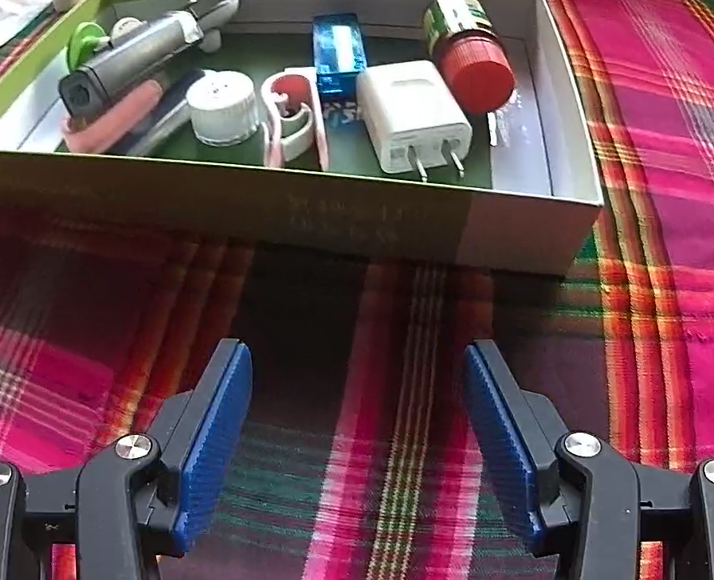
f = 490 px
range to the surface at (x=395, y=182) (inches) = 5
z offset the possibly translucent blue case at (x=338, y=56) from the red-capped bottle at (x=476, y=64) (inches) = 1
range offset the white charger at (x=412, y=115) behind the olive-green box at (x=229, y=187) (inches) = 1
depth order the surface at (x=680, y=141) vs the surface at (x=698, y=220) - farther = surface at (x=680, y=141)
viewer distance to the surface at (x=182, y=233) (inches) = 6
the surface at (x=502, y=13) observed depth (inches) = 8
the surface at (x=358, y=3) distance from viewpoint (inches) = 8
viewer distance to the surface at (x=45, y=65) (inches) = 7
